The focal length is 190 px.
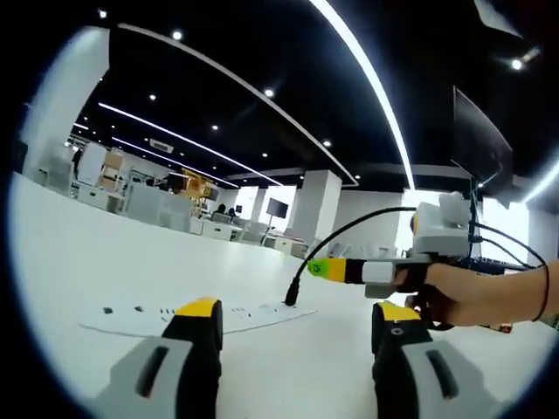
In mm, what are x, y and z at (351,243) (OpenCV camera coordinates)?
(1594, 787, 4849)

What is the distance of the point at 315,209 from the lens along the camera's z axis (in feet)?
13.953

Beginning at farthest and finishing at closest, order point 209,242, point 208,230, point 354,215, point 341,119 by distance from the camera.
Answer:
1. point 354,215
2. point 341,119
3. point 208,230
4. point 209,242

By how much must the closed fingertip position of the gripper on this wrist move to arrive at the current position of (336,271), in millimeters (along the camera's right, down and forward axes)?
(51, 13, 72)

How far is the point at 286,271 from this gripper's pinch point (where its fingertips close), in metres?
0.405

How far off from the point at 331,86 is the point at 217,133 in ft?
10.322

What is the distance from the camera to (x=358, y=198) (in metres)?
5.142

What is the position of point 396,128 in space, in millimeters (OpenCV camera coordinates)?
(1428, -1195, 2071)

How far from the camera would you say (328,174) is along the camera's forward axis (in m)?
4.306

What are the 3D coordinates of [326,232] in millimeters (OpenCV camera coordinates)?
(788, 438, 4382)

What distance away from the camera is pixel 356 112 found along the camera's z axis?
8.241 feet

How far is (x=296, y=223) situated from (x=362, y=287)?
403.9cm

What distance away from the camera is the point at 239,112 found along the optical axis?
311.3cm

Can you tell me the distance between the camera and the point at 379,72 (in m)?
1.583

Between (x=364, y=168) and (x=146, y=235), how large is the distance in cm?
446.1

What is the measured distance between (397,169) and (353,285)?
4048 millimetres

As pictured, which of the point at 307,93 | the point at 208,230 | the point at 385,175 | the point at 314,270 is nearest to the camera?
the point at 314,270

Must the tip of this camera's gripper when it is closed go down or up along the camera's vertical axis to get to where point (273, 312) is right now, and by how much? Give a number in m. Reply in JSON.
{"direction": "down", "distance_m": 0.078}

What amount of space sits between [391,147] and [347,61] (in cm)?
196.3

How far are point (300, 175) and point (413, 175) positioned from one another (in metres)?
3.221

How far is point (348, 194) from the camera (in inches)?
213.14

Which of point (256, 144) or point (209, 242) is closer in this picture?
point (209, 242)

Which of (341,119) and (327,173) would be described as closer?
(341,119)

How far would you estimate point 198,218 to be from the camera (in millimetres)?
2118

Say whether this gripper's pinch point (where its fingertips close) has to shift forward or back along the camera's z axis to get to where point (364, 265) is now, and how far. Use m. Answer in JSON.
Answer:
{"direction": "forward", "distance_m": 0.048}

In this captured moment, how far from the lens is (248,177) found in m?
6.137

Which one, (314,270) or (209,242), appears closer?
(314,270)
